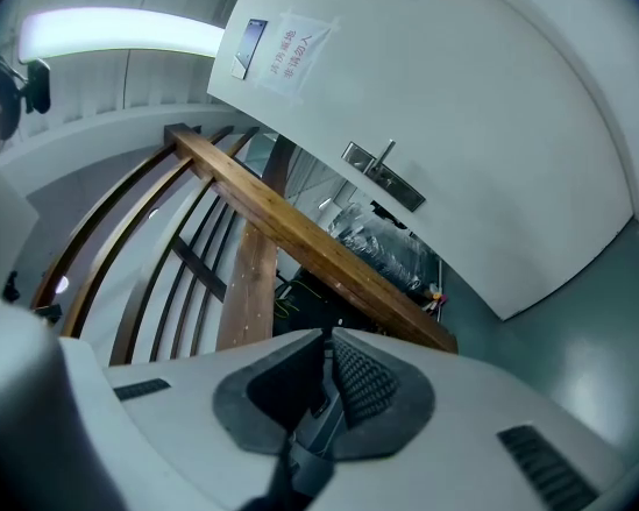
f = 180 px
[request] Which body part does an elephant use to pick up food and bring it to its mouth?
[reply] An elephant uses its trunk to pick up food.
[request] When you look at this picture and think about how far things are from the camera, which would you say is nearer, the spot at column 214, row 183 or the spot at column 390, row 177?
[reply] The spot at column 390, row 177, by the look of it.
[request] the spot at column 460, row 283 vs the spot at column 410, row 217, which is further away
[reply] My answer is the spot at column 460, row 283.
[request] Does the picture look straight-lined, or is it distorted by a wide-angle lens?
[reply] Distorted by a wide-angle lens.
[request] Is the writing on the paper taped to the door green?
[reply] No, it's reddish.
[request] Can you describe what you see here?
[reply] Your gripper is in front of a brown wooden frame with slats, beside a white door that has a metal handle and a paper sign with red writing, above a greenish-grey floor.
